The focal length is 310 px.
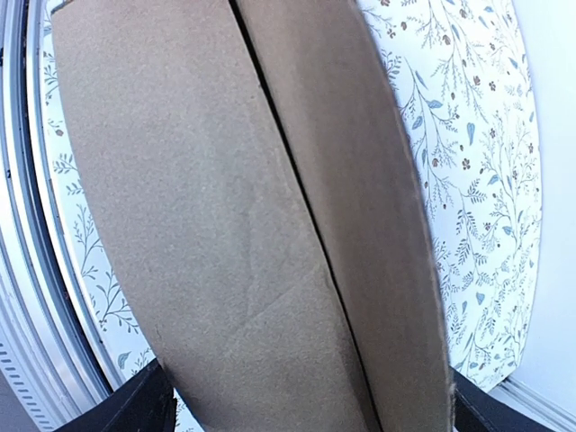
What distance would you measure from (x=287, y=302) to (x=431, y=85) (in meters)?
0.353

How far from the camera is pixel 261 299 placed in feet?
0.282

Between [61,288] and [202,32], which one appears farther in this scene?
[61,288]

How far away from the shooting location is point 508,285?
17.19 inches

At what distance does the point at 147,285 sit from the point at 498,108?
495mm

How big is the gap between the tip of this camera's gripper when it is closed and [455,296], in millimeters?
390

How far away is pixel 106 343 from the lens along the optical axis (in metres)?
0.264

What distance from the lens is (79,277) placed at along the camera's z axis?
0.811 feet

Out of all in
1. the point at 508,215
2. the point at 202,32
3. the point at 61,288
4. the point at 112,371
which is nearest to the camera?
the point at 202,32

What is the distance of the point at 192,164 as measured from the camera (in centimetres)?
8.1

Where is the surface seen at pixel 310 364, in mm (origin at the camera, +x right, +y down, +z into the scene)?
(7, 47, 89)

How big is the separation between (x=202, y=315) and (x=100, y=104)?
0.070 metres

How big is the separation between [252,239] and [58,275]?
0.918ft

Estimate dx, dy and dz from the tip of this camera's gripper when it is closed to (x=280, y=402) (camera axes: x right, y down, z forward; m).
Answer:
(-0.004, 0.010, -0.004)

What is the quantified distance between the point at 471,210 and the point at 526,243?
7.59 inches

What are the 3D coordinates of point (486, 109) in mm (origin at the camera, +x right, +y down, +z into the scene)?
(285, -152, 364)

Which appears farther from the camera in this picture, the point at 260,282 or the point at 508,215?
the point at 508,215

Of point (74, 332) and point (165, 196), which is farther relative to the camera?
point (74, 332)

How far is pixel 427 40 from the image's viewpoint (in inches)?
12.61

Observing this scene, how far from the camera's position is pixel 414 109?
12.83 inches

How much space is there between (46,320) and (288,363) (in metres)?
0.304

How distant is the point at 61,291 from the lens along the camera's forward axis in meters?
0.247

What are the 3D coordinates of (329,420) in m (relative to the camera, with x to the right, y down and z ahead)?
(0.014, 0.073, 0.091)

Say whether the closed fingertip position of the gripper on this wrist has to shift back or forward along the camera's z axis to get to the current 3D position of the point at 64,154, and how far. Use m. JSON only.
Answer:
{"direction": "forward", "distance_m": 0.135}

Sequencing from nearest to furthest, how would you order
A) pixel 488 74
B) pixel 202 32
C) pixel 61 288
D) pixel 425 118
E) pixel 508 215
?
pixel 202 32, pixel 61 288, pixel 425 118, pixel 488 74, pixel 508 215

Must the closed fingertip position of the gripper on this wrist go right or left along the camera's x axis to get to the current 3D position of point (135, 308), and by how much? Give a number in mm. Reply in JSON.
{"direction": "left", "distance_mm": 47}

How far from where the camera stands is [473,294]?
406 mm
